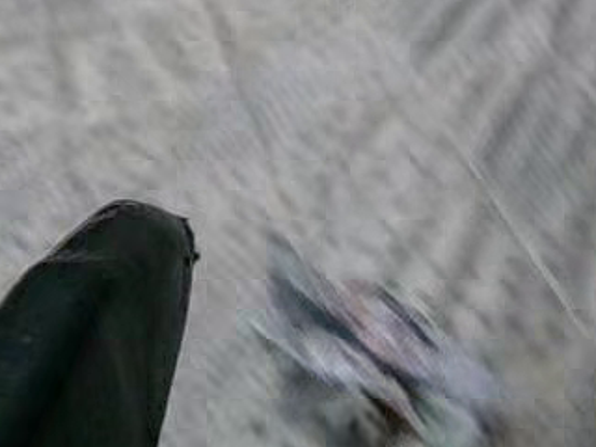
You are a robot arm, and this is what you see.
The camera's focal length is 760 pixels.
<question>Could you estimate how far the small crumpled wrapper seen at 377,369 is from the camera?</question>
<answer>roughly 27.4 centimetres</answer>
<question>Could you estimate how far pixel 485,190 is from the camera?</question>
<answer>roughly 37.2 centimetres</answer>
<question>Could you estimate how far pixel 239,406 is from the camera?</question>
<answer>roughly 29.5 centimetres</answer>
